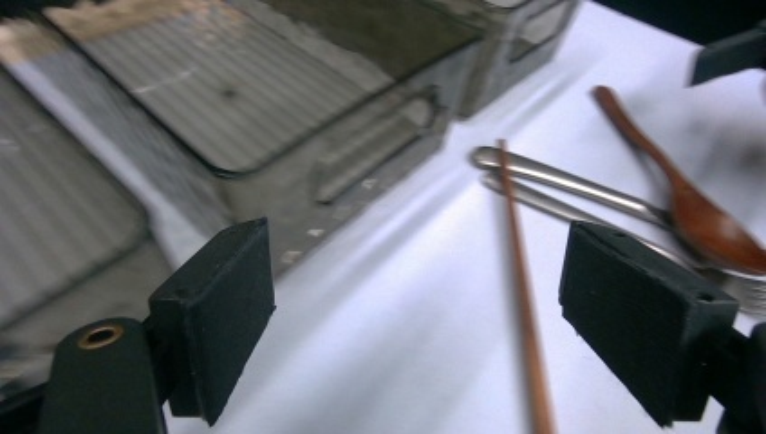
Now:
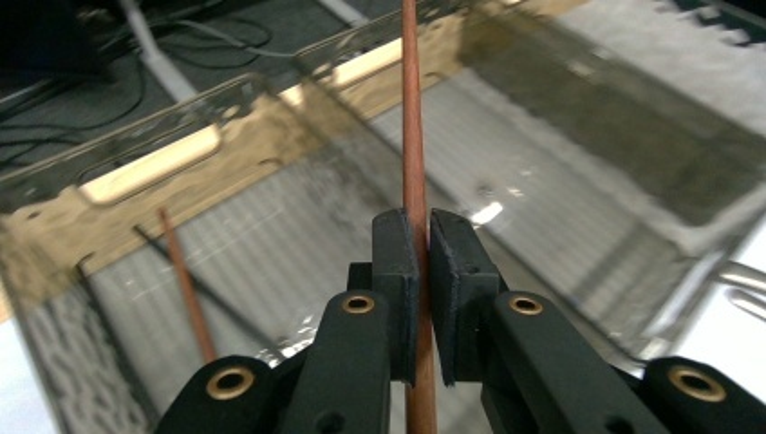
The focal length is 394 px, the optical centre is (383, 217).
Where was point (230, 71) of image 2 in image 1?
hidden
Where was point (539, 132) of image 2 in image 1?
[308, 41]
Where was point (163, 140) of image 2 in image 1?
out of view
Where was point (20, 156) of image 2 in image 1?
out of view
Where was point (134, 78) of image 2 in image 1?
out of view
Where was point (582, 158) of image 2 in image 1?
[347, 60]
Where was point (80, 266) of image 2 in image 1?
out of view
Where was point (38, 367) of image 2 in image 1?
out of view
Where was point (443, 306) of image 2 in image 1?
on the gripper
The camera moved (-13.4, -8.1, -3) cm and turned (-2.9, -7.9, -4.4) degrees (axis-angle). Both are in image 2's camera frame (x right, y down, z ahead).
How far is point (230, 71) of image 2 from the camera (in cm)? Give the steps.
Same point in image 1: hidden, so can't triangulate
Depth ≈ 140.4 cm
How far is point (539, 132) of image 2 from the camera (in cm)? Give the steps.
Same point in image 1: (308, 41)
Lens distortion: small
Without the rotation = (308, 41) rotated by (2.9, 7.9, 4.4) degrees = (377, 16)
Shift in x = 377 - 539 = -162 px
Pixels from centre = 377 - 383 = -6 px
Depth = (focal length × move right - pixels from centre × move ahead) / shift = (394 × (-13.4) - (-6) × (-3)) / (-162) = (-5279.6 - 18) / (-162) = -5297.6 / (-162) = 32.7 cm
